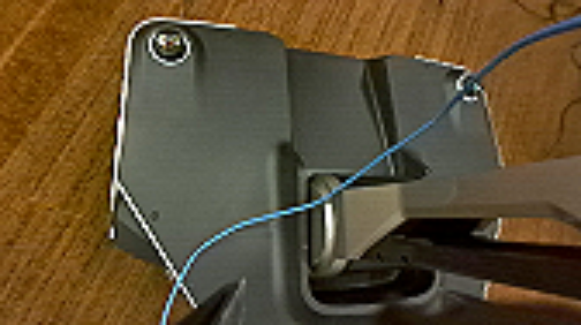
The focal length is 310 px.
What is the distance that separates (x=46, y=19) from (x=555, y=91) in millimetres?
1536

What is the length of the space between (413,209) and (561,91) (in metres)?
1.24

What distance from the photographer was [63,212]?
62.5 cm

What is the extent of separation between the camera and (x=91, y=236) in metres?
0.63

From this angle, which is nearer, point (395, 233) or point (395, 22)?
point (395, 233)

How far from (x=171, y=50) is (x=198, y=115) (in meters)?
0.10

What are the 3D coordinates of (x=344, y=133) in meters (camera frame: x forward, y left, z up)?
(0.527, -0.090, 0.050)

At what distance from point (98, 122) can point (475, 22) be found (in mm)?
1158

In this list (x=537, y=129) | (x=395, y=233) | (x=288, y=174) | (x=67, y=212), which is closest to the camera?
(x=395, y=233)

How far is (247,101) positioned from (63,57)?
1.591 ft

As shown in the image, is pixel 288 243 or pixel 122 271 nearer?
pixel 288 243

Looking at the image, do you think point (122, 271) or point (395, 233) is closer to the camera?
point (395, 233)

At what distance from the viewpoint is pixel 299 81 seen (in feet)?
1.75

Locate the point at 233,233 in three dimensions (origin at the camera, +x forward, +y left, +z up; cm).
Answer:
(38.6, 7.0, -8.7)

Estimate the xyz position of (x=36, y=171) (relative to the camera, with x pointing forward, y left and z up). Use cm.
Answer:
(62.3, 50.4, -1.7)

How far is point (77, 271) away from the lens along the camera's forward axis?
620 mm

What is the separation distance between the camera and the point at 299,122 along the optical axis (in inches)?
19.69

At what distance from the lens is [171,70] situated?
1.400 feet

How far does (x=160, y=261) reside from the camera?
0.39 metres

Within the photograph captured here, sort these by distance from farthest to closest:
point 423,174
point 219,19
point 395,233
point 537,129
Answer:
point 537,129
point 219,19
point 423,174
point 395,233

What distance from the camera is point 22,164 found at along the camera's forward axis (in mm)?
620

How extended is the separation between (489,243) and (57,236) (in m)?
0.72

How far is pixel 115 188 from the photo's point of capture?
1.229ft
